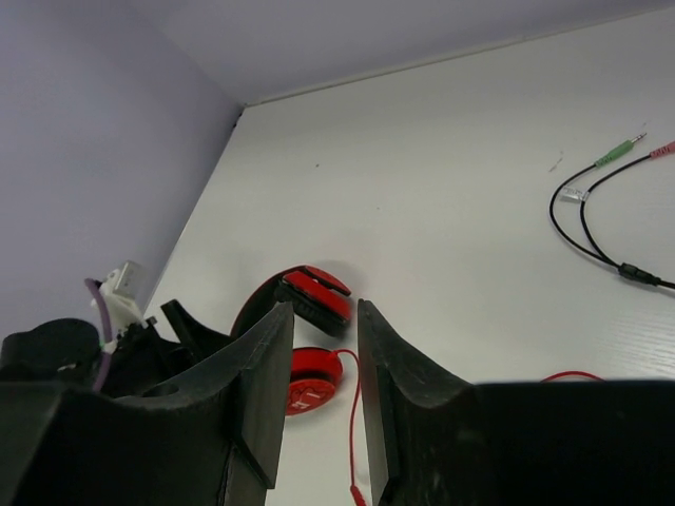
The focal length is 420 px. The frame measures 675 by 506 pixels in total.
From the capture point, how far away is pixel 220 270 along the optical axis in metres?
0.68

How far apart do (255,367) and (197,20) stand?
2.639 ft

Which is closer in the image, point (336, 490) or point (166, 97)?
point (336, 490)

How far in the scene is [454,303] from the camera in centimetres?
41.7

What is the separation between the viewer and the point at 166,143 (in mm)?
823

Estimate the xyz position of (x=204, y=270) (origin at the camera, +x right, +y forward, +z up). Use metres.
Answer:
(-0.232, 0.711, -0.024)

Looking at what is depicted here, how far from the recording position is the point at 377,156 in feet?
1.90

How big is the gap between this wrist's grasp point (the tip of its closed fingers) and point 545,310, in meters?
0.28

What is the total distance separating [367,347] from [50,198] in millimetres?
779

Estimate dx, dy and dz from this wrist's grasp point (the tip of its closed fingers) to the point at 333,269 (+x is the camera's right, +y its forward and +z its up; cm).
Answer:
(-0.2, 38.5, 0.2)

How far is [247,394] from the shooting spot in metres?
0.08

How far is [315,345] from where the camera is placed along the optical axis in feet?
1.64

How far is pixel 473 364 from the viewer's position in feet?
1.25

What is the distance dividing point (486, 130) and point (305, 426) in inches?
15.66

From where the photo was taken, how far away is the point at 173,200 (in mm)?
845

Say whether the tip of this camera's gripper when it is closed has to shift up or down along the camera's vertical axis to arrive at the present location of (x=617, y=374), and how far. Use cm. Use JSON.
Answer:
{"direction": "down", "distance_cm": 7.1}

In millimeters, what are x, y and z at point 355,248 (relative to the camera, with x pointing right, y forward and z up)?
(21, 527, 10)

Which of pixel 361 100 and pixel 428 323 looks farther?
pixel 361 100

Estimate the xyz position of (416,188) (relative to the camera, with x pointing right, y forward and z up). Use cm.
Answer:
(9.4, 51.2, 8.3)

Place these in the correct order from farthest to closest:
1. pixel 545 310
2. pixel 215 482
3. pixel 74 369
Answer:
1. pixel 545 310
2. pixel 74 369
3. pixel 215 482

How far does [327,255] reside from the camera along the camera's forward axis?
0.55 meters

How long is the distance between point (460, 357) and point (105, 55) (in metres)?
0.77

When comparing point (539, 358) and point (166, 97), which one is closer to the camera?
point (539, 358)

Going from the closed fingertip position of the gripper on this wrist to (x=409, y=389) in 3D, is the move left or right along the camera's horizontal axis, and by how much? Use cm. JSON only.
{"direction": "right", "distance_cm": 1.7}

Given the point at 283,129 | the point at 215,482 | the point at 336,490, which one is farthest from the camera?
the point at 283,129

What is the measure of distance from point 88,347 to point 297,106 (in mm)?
564

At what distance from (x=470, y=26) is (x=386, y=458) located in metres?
0.61
